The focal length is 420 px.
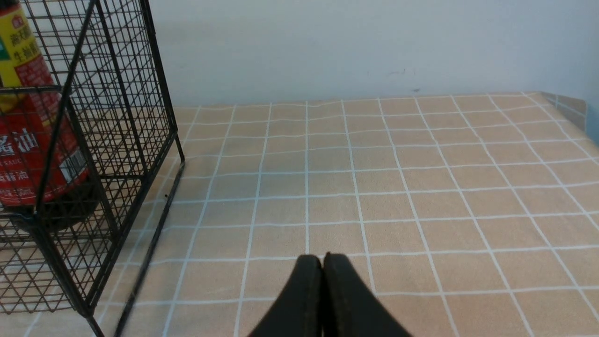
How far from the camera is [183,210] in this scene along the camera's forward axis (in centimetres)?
40.7

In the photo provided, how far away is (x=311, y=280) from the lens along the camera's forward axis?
0.10 meters

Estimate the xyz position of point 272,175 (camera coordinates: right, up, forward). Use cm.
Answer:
(-3.8, 0.1, 45.1)

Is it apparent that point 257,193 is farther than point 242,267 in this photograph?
Yes

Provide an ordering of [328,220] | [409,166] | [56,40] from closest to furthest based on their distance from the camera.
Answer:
[328,220], [409,166], [56,40]

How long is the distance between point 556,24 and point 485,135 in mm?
194

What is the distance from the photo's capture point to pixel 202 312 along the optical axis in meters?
0.31

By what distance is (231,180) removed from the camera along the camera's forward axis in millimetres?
446

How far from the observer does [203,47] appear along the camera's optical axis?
1.854 feet

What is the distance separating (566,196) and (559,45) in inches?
10.78

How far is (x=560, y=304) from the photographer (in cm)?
29.7

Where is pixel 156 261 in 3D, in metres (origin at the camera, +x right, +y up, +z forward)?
(-0.125, -0.071, 0.351)

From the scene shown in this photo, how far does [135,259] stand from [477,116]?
42.8 centimetres

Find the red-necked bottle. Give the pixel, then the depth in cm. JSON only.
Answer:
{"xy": [27, 117], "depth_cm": 28.6}

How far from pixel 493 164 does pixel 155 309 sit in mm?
354

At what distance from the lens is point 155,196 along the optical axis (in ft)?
1.40

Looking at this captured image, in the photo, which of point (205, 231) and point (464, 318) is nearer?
point (464, 318)

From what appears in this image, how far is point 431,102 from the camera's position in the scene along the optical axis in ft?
1.91
